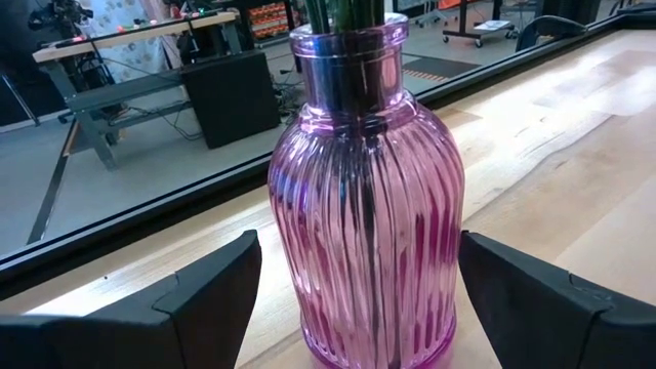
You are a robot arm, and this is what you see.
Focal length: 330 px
**Question:** Depth of the purple vase @ column 367, row 177 from the viewer? Use centimeters. Reply in plain English.
**Answer:** Close to 9.0 cm.

**Question:** Is it an upward or downward move in the gripper's image to point at the purple vase @ column 367, row 177? Reply in plain English.
**Answer:** Up, in the image.

